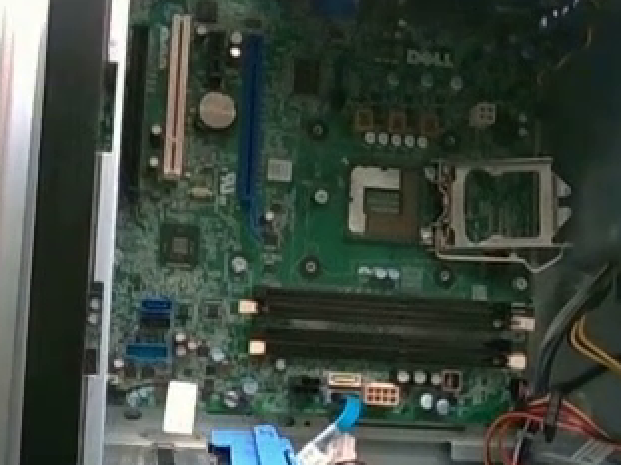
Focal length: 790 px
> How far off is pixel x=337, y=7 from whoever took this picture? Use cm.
45.4 cm.
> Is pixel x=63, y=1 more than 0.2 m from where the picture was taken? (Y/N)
Y.
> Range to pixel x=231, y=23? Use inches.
17.5 in.
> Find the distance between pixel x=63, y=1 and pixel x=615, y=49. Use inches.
10.7 in.
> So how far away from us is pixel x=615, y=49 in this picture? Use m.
0.412 m.
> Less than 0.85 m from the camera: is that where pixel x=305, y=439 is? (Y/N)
Y.
